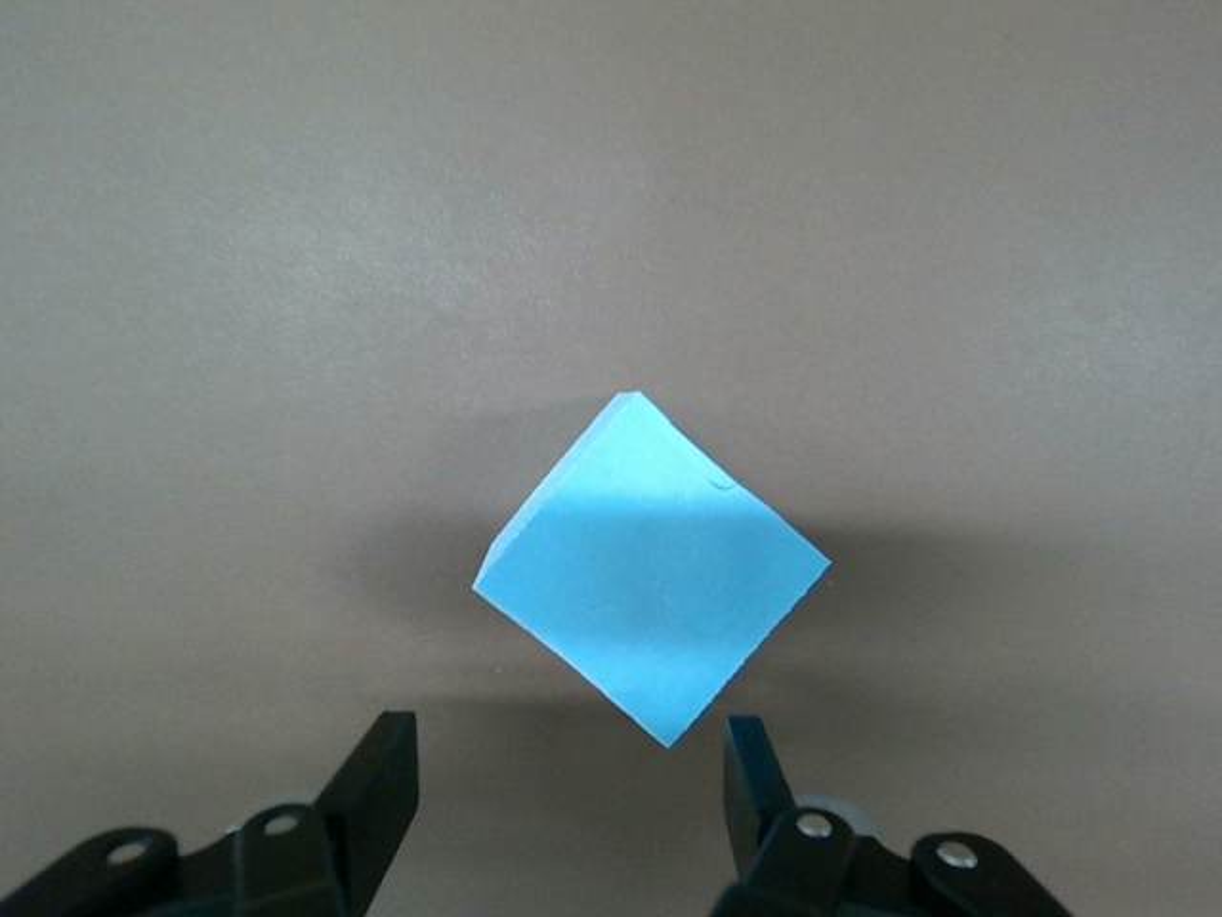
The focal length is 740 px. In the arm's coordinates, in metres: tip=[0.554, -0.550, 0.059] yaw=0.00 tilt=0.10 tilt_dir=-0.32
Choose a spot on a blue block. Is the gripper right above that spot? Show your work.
Blue block: pixel (638, 562)
Where the gripper would land: (563, 641)
Offset right in the picture ≈ 0.017 m
Offset up in the picture ≈ 0.038 m
Picture right, in the arm's axes = (cos(yaw), sin(yaw)) = (cos(0.00), sin(0.00)) = (1.000, 0.000)
Picture up, in the arm's axes = (-sin(yaw), cos(yaw)) = (0.000, 1.000)
Move = offset right × picture right + offset up × picture up = 0.017 × (1.000, 0.000) + 0.038 × (0.000, 1.000) = (0.017, 0.038) m
Goal = tip + move = (0.554, -0.550) + (0.017, 0.038) = (0.571, -0.512) m
Distance to move = √(0.017² + 0.038²) = 0.042 m
Lined up (within 0.02 m)? 0.042 ≥ 0.02, so no
